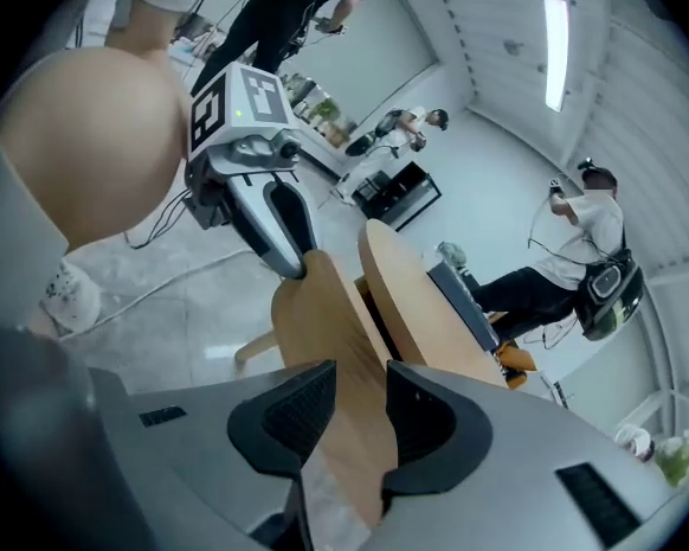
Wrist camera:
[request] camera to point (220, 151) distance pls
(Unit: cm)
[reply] 11.1 cm
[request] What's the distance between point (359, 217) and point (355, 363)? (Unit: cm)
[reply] 227.2 cm
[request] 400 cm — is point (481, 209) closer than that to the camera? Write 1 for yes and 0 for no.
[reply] 1
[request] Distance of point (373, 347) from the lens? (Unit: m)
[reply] 0.111 m
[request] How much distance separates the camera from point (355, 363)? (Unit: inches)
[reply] 4.7 in
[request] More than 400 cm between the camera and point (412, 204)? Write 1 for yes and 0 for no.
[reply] 0
